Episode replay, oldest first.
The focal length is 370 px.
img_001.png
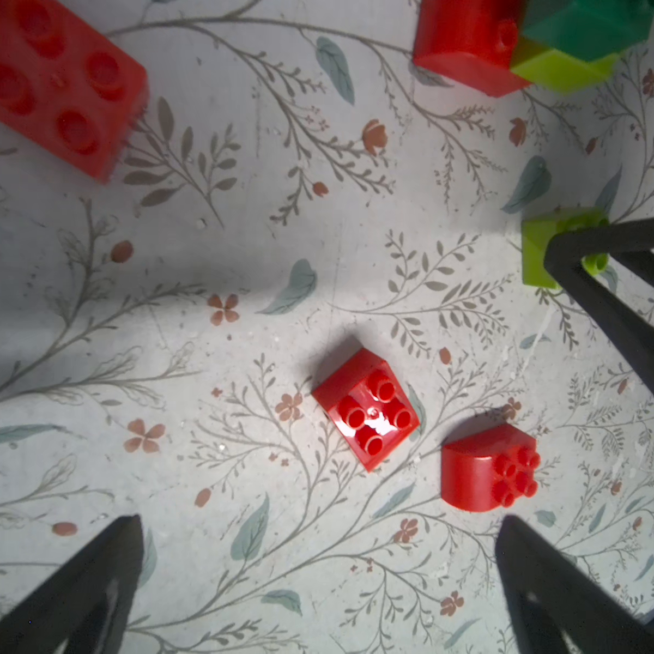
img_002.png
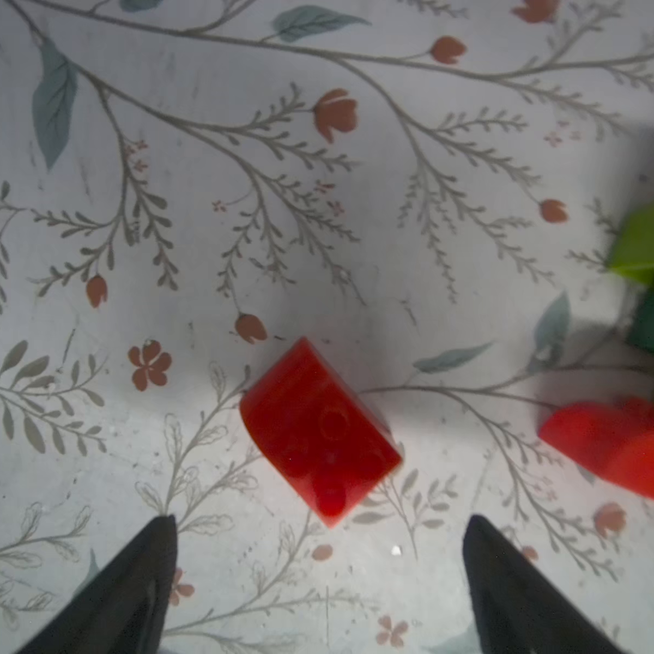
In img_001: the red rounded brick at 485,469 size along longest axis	5cm
